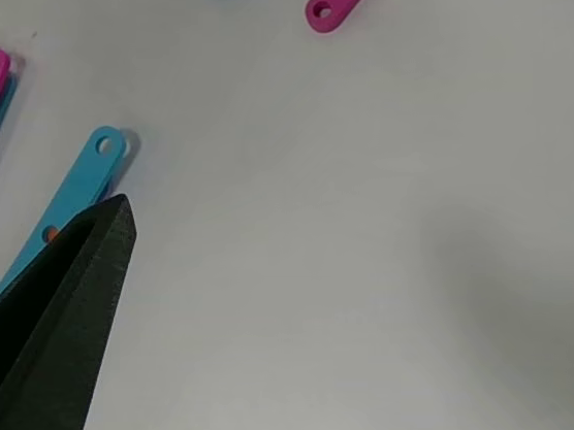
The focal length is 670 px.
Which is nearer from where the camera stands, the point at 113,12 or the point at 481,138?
the point at 481,138

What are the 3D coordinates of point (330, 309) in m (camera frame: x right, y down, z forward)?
(0.019, 0.041, 0.287)

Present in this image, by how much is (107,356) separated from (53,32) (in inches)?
7.13

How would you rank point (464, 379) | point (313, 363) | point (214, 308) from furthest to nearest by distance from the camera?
1. point (214, 308)
2. point (313, 363)
3. point (464, 379)

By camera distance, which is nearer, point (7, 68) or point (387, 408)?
point (387, 408)

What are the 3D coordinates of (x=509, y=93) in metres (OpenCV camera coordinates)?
(0.097, -0.053, 0.287)

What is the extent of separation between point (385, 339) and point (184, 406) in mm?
94

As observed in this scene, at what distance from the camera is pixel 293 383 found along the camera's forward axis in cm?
28.3

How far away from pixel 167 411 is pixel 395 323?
0.357ft

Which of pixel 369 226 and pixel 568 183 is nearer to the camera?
pixel 568 183

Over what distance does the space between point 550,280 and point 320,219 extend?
0.332 feet

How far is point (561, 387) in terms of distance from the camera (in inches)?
9.78

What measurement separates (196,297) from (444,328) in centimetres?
11.2

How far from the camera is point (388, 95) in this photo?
30.5 centimetres

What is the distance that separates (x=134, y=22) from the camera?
362 millimetres

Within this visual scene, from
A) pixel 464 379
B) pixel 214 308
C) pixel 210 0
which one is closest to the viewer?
pixel 464 379

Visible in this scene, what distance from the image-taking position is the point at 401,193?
0.290 m

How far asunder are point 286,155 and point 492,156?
9.3 centimetres

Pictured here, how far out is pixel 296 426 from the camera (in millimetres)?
278

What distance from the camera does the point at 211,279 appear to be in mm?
309

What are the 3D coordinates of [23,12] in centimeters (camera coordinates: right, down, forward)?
(-14.5, -11.2, 38.9)

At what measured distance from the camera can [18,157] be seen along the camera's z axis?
364mm

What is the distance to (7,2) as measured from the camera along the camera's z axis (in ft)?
1.296
